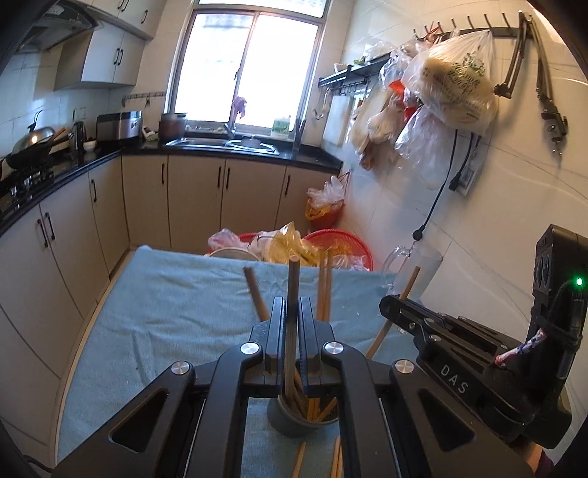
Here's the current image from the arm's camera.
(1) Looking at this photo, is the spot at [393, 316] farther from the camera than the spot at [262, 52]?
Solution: no
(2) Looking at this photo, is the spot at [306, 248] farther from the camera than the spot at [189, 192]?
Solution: no
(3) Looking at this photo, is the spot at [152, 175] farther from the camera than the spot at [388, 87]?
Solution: yes
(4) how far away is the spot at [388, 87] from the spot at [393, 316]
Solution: approximately 84.8 cm
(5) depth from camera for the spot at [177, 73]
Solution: approximately 129.5 cm
